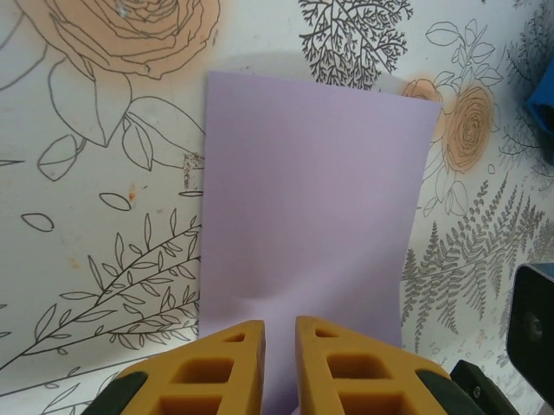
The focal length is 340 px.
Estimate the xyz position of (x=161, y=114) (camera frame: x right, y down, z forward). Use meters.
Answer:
(-0.026, -0.022, 0.080)

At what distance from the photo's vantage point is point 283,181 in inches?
4.15

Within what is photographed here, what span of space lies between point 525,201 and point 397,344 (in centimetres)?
12.9

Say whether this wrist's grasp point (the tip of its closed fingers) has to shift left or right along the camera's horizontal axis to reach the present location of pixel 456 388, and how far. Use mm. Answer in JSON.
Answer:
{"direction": "right", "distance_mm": 29}

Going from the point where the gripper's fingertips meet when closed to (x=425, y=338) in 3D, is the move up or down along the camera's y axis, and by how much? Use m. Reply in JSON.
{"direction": "down", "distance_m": 0.038}

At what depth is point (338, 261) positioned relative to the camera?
129 mm

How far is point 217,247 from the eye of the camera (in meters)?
0.098

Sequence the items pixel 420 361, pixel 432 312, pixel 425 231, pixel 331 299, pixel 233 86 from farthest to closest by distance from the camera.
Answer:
pixel 432 312 → pixel 425 231 → pixel 331 299 → pixel 233 86 → pixel 420 361

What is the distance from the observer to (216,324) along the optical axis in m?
0.106

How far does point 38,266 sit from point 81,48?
0.047 m

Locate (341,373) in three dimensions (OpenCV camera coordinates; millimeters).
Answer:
(15, 35, 72)

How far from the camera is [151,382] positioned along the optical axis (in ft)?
0.199

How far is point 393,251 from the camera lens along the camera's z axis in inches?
5.81

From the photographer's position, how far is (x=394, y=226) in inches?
5.65

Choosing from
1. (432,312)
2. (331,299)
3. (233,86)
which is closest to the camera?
(233,86)

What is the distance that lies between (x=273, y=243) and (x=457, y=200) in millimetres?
107

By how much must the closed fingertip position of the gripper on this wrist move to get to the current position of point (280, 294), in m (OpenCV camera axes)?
(0.000, -0.005, 0.024)

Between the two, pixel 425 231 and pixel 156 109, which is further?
pixel 425 231

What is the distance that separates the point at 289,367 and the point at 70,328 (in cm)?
8.2

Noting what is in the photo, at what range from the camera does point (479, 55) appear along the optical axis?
0.471ft

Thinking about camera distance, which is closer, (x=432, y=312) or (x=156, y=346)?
(x=156, y=346)

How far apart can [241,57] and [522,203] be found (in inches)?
8.25

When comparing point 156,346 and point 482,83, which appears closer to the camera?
point 156,346

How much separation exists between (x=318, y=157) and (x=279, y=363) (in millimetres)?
78

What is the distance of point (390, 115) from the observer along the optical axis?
0.404ft

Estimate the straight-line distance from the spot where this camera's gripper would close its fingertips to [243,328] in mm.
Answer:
14

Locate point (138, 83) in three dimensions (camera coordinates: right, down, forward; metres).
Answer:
(-0.030, -0.028, 0.075)
